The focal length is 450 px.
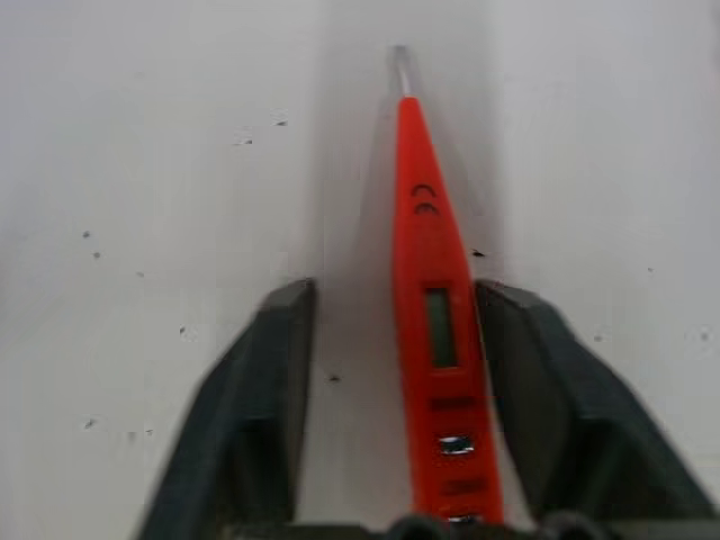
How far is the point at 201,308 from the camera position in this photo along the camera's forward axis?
0.099 m

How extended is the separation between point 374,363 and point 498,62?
0.089 meters

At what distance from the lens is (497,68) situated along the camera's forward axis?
11.9 centimetres

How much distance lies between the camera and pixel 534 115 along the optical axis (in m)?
0.117

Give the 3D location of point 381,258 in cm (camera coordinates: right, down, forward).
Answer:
(0.6, -0.4, 10.4)

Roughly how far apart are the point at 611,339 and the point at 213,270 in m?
0.094

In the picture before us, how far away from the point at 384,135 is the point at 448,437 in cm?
7.2

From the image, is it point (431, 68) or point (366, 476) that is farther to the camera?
point (431, 68)

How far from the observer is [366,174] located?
0.108m

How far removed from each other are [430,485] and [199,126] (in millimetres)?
97

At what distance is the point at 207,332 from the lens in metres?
0.098

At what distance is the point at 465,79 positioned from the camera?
117 millimetres

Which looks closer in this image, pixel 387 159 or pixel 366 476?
pixel 366 476

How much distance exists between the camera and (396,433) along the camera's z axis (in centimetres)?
9.2

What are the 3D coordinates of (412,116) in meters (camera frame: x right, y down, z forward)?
(0.013, -0.039, 0.108)

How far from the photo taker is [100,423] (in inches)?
3.64

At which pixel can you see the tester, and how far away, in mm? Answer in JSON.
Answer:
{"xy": [433, 327], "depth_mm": 94}

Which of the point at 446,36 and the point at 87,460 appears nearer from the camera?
the point at 87,460
